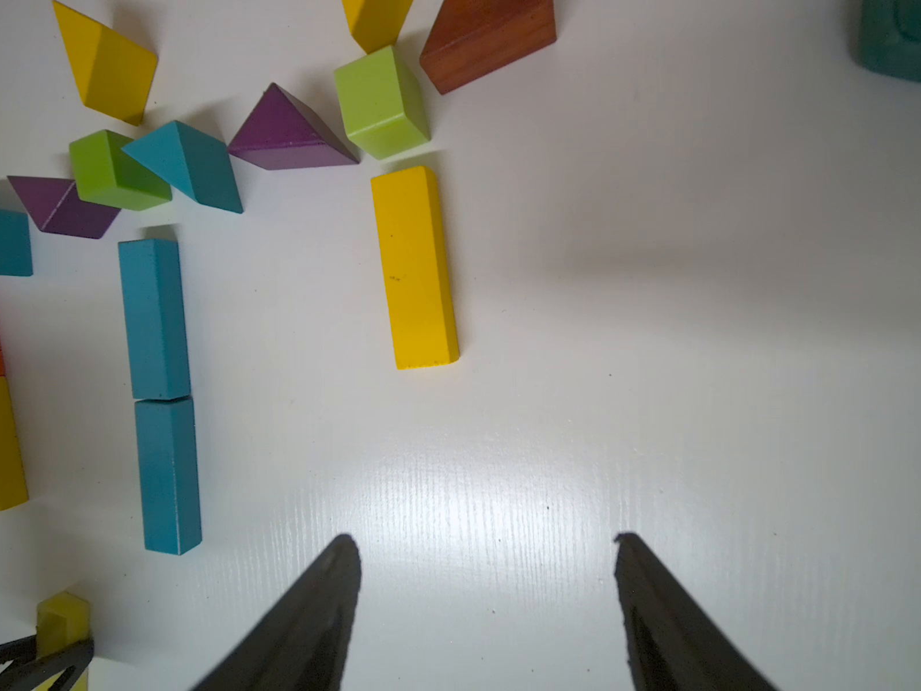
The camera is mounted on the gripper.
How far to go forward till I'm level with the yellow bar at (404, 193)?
0.134 meters.
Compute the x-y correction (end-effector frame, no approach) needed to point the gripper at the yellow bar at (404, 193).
0.038 meters left, 0.063 meters up.
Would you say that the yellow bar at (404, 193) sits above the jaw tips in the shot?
Yes.
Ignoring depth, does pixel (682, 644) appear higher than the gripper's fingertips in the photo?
No.
